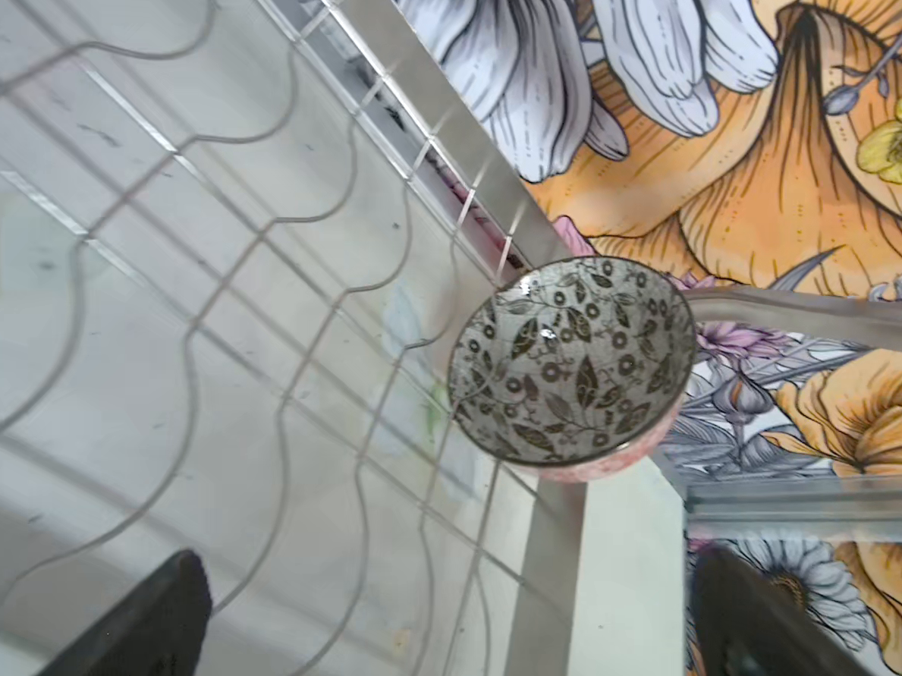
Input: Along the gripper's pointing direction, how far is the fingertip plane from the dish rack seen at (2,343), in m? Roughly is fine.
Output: about 0.07 m
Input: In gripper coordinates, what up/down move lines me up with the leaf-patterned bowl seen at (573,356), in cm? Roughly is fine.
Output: down by 8 cm
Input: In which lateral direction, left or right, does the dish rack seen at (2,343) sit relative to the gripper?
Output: left
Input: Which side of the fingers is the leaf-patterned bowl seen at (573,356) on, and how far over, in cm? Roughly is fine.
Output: right by 7 cm
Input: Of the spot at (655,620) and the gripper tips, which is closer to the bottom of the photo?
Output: the spot at (655,620)
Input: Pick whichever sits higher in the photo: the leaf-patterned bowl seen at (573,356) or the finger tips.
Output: the leaf-patterned bowl seen at (573,356)
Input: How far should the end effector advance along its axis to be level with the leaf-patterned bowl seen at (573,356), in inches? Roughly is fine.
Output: about 7 in
